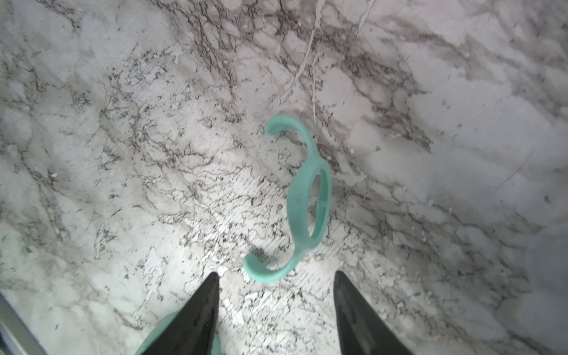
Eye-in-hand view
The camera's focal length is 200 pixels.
Input: need to line the fingers up with the teal nipple collar, which way, left or right?
Output: For the teal nipple collar, it's left.
Input: How far forward, along the gripper's axis, is the teal nipple collar from the tips of the jaws?
Output: Something like 5.5 centimetres.
